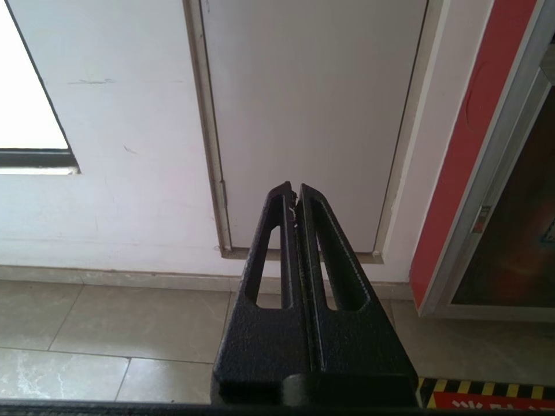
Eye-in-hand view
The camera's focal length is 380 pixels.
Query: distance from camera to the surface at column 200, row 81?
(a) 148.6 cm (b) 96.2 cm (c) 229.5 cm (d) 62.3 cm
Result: (b)
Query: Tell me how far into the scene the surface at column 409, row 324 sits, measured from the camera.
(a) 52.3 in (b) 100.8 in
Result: (a)
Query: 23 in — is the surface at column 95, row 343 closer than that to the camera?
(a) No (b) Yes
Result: (a)
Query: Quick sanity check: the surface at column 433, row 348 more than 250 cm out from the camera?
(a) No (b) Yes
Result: (a)
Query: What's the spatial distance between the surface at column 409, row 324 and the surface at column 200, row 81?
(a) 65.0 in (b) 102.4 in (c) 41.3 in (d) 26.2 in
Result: (c)
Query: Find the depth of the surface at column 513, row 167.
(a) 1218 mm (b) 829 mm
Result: (b)
